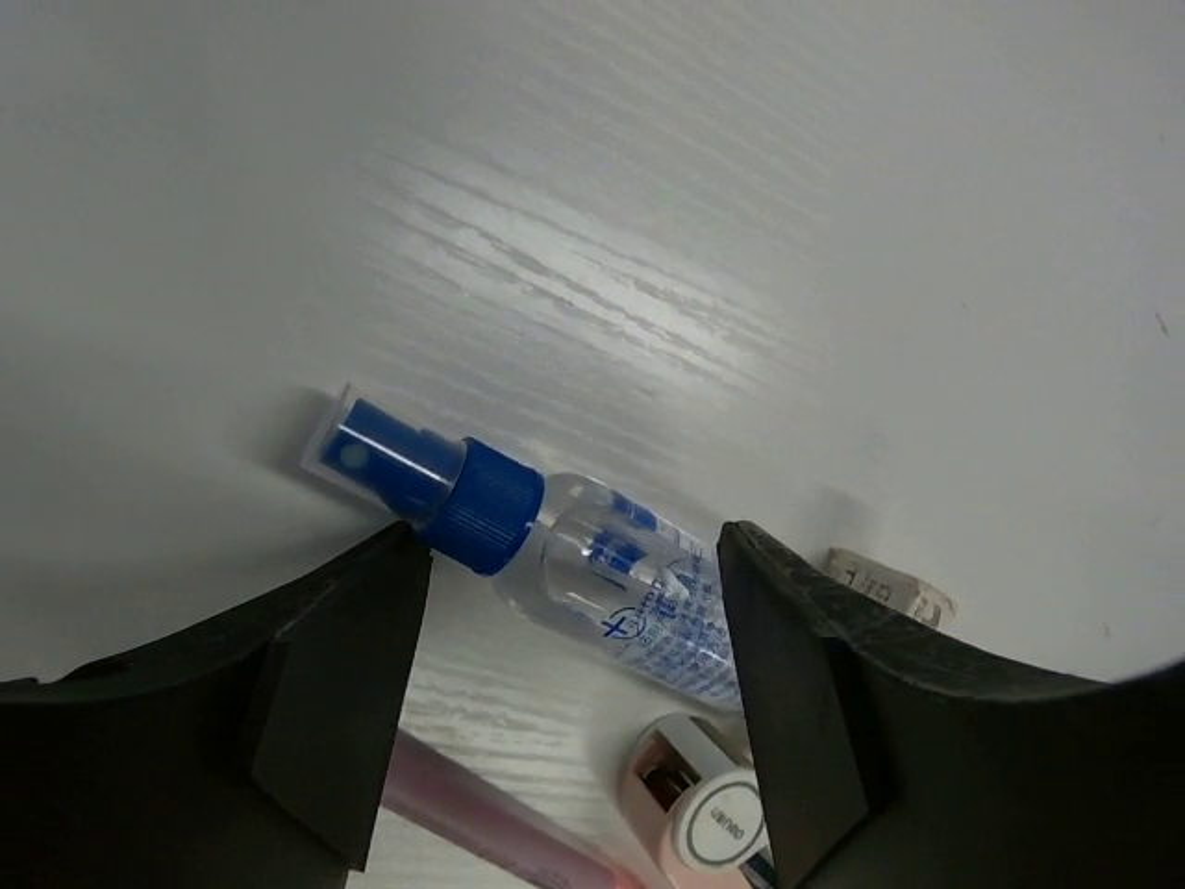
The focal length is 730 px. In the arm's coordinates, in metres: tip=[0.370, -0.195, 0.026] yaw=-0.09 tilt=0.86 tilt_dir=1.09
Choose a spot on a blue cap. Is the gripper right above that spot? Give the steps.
Blue cap: at (471, 499)
Where the gripper would land: (569, 534)
Error right in the picture ≈ -0.023 m
Error up in the picture ≈ 0.010 m
Picture right, in the arm's axes = (cos(yaw), sin(yaw)) = (cos(-0.09), sin(-0.09)) = (0.996, -0.090)
Picture up, in the arm's axes = (-sin(yaw), cos(yaw)) = (0.090, 0.996)
Move = error right × picture right + error up × picture up = -0.023 × (0.996, -0.090) + 0.010 × (0.090, 0.996) = (-0.022, 0.012) m
New position = tip + move = (0.370, -0.195) + (-0.022, 0.012) = (0.348, -0.183) m
Length of the move = √((-0.022)² + 0.012²) = 0.025 m
Lined up (within 0.02 m)? 0.025 ≥ 0.02, so no
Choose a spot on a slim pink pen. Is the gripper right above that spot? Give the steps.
Slim pink pen: at (434, 791)
Where the gripper would land: (569, 534)
Error right in the picture ≈ -0.028 m
Error up in the picture ≈ -0.055 m
Picture right, in the arm's axes = (cos(yaw), sin(yaw)) = (cos(-0.09), sin(-0.09)) = (0.996, -0.090)
Picture up, in the arm's axes = (-sin(yaw), cos(yaw)) = (0.090, 0.996)
Move = error right × picture right + error up × picture up = -0.028 × (0.996, -0.090) + (-0.055) × (0.090, 0.996) = (-0.033, -0.052) m
New position = tip + move = (0.370, -0.195) + (-0.033, -0.052) = (0.337, -0.247) m
Length of the move = √((-0.033)² + (-0.052)²) = 0.062 m
Lined up (within 0.02 m)? 0.062 ≥ 0.02, so no
